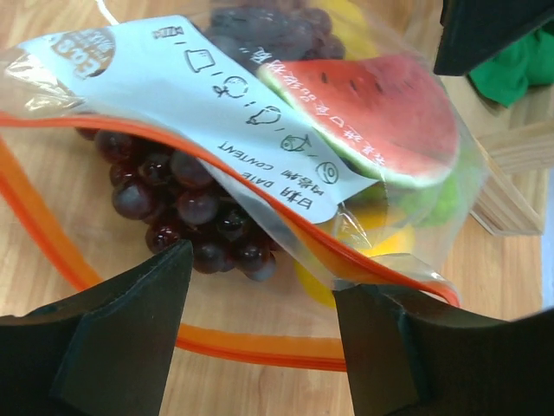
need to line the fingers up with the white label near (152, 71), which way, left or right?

left

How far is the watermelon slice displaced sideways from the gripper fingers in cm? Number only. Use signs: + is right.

+5.7

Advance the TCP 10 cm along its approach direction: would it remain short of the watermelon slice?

no

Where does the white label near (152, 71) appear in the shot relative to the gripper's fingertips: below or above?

above

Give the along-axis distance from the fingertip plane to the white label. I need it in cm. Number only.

3.4

